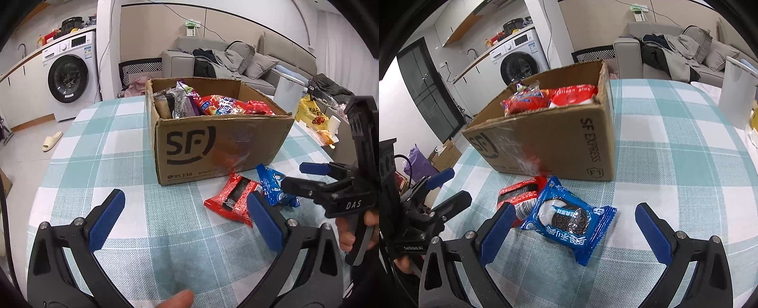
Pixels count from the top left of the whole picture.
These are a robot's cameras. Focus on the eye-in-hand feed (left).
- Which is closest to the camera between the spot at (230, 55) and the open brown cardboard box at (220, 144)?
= open brown cardboard box at (220, 144)
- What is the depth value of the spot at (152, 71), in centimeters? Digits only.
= 176
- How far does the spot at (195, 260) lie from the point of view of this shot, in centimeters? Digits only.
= 14
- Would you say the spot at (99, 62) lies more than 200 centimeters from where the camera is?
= No.
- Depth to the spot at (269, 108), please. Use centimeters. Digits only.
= 24
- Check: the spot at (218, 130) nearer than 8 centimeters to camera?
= No.
